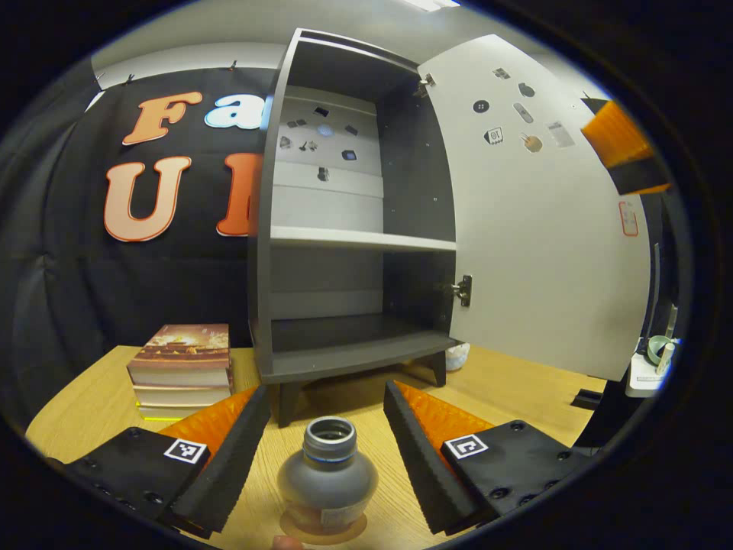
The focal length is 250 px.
- What's the as-the-crow-flies distance from the counter seen at column 507, row 383 to the spot at column 315, row 261?
- Around 575 mm.
- What's the camera depth reading for the spot at column 156, row 174?
- Around 474 mm.
- What's the distance to the spot at column 151, row 312 from the camera position?
- Around 504 mm.
- Now find how far the spot at column 173, row 116 is from the spot at column 156, row 174.
- Around 284 mm.
- What depth does the camera see the spot at column 315, row 261 at?
- Around 577 mm.
- Quick one: the spot at column 350, row 305 or the counter seen at column 507, row 383, which is farther out from the camera?
- The spot at column 350, row 305.
- I want to know how far the spot at column 173, row 116 is from the camera.
- Around 465 mm.
- Work out how far the spot at column 201, row 185 is from the camera's viewpoint.
- Around 553 mm.
